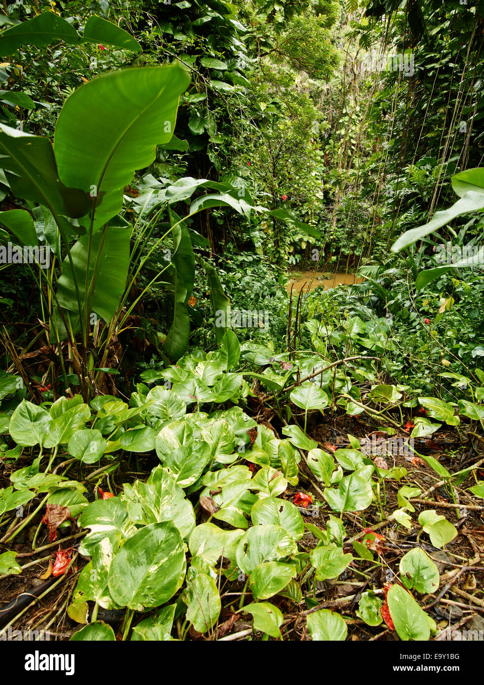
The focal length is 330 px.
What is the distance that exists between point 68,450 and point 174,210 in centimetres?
222

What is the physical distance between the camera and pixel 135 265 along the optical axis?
1.53m

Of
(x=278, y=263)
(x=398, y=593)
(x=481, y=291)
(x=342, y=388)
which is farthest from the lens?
(x=278, y=263)

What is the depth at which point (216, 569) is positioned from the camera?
671 mm

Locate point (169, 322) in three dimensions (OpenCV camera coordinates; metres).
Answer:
(-0.39, -0.11, 1.80)

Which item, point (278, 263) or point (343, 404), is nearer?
point (343, 404)

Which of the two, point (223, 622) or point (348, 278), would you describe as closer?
point (223, 622)

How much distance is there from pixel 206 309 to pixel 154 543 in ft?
5.20

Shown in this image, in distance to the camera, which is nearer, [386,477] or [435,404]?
[386,477]

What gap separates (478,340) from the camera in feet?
5.06

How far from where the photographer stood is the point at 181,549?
54cm

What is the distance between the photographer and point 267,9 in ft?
10.7

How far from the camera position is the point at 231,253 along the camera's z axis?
111 inches

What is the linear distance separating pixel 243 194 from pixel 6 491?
1196 millimetres

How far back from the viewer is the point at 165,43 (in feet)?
7.25

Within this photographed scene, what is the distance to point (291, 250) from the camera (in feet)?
13.4

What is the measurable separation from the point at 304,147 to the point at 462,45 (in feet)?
5.36

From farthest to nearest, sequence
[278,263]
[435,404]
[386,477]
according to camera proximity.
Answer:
[278,263] > [435,404] > [386,477]

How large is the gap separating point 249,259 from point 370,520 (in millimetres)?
2135

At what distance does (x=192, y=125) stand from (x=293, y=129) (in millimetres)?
1871

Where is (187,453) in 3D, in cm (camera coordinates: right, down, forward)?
(-13, 26, 78)

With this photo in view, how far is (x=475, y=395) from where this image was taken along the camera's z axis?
4.01ft

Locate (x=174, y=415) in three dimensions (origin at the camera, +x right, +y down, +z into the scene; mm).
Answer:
(-202, 219, 990)
